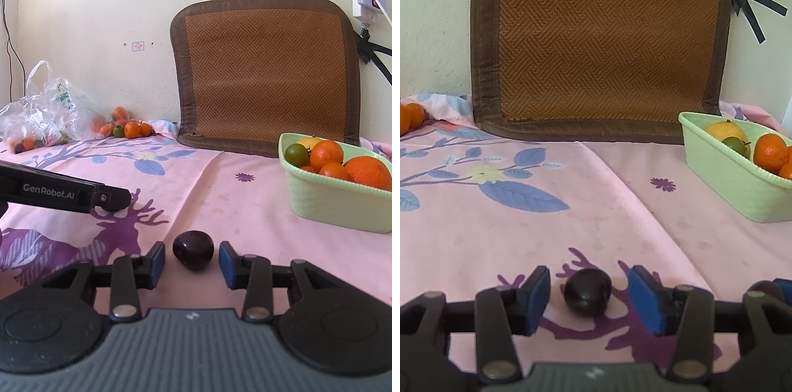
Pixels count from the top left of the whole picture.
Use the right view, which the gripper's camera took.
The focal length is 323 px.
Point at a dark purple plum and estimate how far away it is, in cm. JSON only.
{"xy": [587, 291], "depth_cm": 15.0}
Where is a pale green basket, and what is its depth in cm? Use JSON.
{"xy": [760, 200], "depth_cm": 25.1}
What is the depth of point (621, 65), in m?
0.419
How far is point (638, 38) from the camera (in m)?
0.400
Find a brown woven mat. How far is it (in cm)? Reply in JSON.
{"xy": [600, 27], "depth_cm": 37.9}
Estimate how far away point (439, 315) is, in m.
0.084
